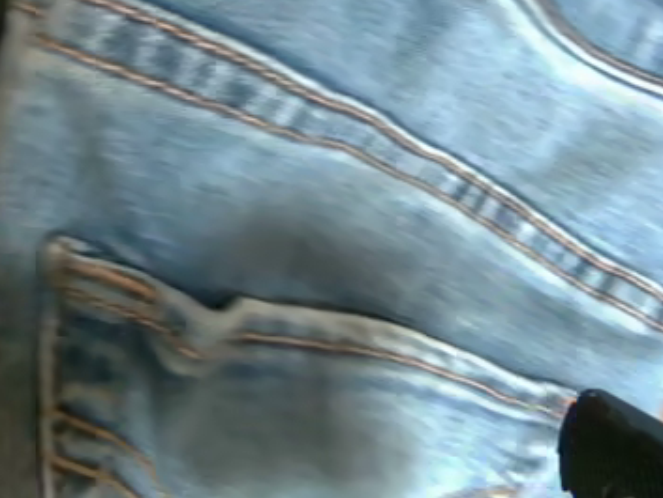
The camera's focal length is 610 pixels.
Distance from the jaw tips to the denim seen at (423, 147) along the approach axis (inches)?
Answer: 7 inches.
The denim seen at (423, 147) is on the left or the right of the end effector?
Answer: Right.
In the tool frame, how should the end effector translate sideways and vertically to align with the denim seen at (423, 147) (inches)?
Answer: Right by 3 inches and down by 1 inch.
